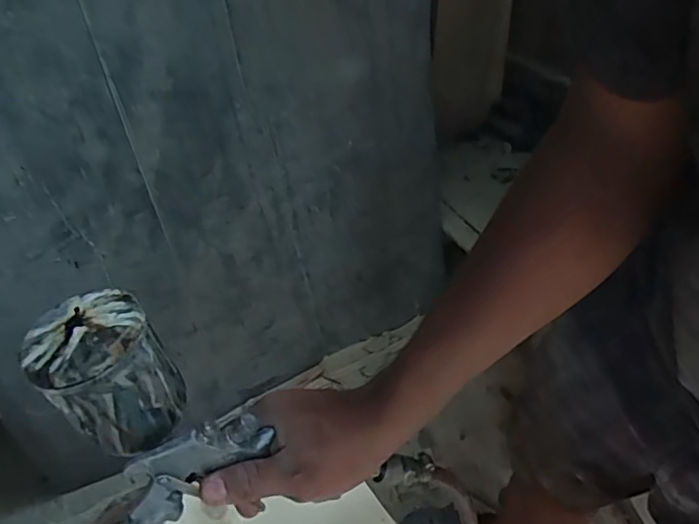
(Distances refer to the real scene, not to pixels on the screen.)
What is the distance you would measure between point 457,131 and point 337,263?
0.504 m

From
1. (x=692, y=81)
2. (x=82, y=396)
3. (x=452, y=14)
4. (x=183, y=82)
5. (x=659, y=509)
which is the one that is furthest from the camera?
(x=452, y=14)

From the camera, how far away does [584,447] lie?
65.7 cm

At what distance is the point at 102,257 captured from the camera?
108.4cm

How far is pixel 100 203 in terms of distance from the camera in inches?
41.27

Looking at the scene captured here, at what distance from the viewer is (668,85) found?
29.7 cm

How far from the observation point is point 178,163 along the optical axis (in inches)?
43.30

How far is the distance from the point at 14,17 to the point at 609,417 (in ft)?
3.140

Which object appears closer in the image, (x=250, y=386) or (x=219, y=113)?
(x=219, y=113)

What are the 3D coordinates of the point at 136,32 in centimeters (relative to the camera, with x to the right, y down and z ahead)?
(-35.2, -38.0, 94.8)

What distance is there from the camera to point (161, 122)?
104.9 centimetres

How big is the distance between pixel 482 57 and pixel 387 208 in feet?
1.668

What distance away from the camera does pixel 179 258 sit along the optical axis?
118.7cm

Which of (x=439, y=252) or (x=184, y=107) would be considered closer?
(x=184, y=107)

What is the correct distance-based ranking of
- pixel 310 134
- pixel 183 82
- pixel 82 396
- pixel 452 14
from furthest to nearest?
1. pixel 452 14
2. pixel 310 134
3. pixel 183 82
4. pixel 82 396

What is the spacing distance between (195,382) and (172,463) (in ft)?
3.262

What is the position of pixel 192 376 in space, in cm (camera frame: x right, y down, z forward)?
(-35.8, 26.2, 131.1)

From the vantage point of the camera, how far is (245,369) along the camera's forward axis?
1392 mm

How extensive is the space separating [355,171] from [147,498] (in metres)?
1.014

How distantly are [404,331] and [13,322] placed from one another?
3.087 feet

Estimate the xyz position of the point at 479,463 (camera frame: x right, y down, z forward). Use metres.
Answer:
(0.294, 0.453, 1.293)

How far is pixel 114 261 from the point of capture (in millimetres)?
1105

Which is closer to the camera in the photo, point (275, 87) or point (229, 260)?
point (275, 87)
